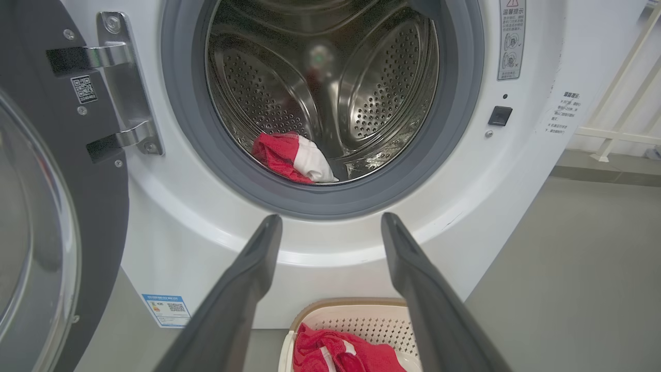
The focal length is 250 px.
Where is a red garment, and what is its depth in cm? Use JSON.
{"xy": [276, 146], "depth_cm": 39.4}
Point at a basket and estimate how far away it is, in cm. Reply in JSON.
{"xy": [373, 318], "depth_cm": 48.0}
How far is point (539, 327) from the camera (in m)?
0.604
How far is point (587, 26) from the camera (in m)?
0.229
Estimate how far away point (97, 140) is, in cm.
23.0
